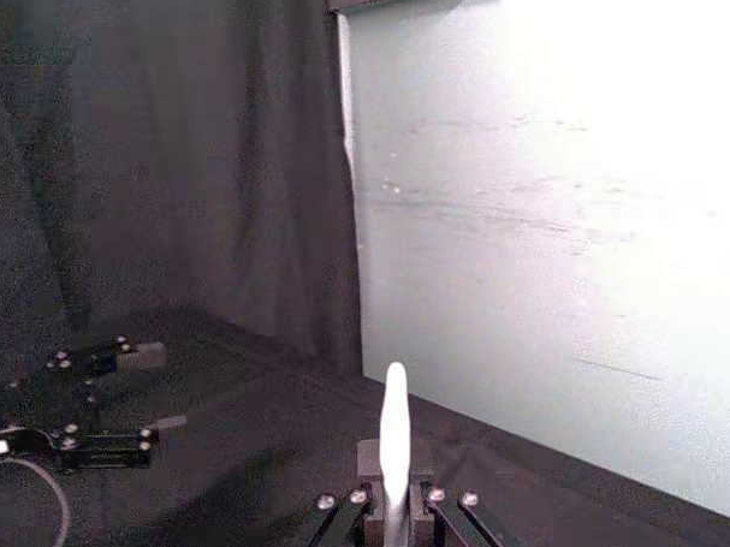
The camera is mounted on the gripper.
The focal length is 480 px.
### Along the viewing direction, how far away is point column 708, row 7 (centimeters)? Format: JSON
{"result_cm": 52.1}

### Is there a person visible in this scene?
No, nobody is visible.

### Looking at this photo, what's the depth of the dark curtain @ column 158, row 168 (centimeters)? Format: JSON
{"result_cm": 75.1}

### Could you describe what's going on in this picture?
A gripper at the bottom of the view holds a slender white object upright over a dark cloth-covered surface. Another black robot gripper is visible at the lower left. Dark fabric hangs behind it, and a pale, scuffed panel fills the right side.

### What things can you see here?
Two robot grippers, a slender white object, dark fabric, a pale scuffed panel, and a cable.

